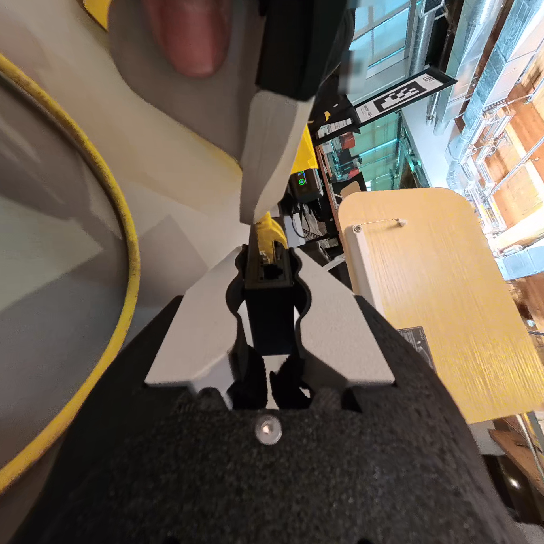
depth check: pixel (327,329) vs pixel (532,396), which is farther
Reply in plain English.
When pixel (327,329) and pixel (532,396) are compared by camera distance, the farther is pixel (532,396).
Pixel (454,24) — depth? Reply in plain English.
The range from the camera to pixel (454,24) is 383.3 centimeters.
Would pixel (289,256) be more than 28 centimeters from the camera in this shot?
no
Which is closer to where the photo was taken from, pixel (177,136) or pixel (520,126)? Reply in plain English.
Depth-wise, of pixel (177,136) and pixel (520,126), the nearer is pixel (177,136).
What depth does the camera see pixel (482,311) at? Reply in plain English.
By my estimate, pixel (482,311) is 33.0 centimeters from the camera.
